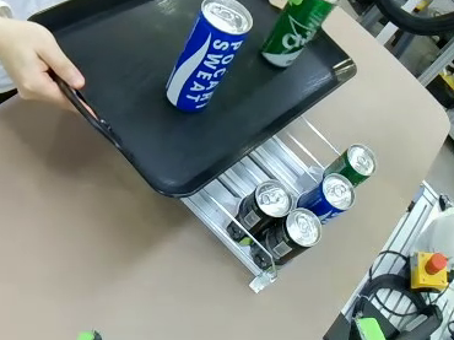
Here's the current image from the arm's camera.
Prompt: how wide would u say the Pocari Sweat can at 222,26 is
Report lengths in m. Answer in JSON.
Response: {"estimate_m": 0.052}

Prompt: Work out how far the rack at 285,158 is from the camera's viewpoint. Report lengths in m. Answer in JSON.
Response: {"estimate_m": 0.728}

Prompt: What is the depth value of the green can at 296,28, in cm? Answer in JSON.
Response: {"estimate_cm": 51.1}

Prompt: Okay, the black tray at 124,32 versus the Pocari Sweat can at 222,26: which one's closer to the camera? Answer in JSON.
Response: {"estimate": "Pocari Sweat can"}

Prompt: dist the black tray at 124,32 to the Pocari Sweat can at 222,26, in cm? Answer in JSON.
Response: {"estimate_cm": 18.4}

